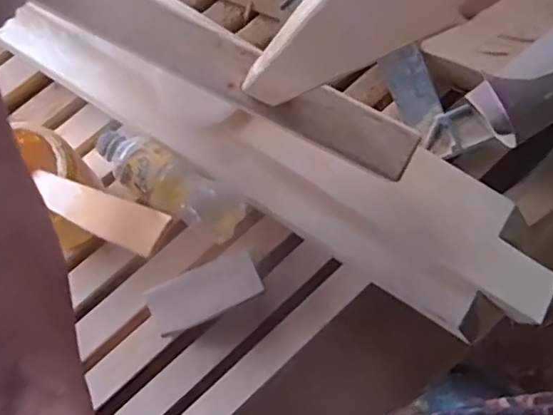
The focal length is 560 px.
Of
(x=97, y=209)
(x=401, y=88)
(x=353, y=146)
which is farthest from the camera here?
(x=401, y=88)

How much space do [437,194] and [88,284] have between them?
1.266 feet

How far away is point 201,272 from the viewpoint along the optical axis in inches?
21.38

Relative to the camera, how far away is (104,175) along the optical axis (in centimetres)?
59.0

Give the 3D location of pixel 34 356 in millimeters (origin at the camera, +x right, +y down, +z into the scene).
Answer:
(-108, 66, 245)

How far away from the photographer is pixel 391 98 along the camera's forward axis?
613mm

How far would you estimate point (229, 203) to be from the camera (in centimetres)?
58.2

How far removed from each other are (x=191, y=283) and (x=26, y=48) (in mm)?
308

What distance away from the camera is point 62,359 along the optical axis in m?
0.26

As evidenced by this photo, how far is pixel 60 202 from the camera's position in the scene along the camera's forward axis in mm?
433

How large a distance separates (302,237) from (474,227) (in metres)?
0.17

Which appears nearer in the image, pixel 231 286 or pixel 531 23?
pixel 231 286

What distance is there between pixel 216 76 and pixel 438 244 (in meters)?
0.28

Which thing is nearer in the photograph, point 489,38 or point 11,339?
point 11,339

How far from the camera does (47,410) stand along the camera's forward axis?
23.4 centimetres

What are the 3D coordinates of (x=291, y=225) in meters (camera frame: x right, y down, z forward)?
(0.016, 0.019, 0.592)

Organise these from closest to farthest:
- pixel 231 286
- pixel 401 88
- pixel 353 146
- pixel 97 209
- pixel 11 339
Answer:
pixel 11 339, pixel 97 209, pixel 353 146, pixel 231 286, pixel 401 88

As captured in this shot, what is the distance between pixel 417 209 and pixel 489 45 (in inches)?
7.84

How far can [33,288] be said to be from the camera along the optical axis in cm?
27.1

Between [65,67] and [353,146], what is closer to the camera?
[353,146]

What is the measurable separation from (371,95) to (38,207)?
1.328 feet

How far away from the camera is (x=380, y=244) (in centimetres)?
57.7

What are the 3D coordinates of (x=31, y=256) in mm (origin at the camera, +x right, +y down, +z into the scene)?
(-127, 25, 285)
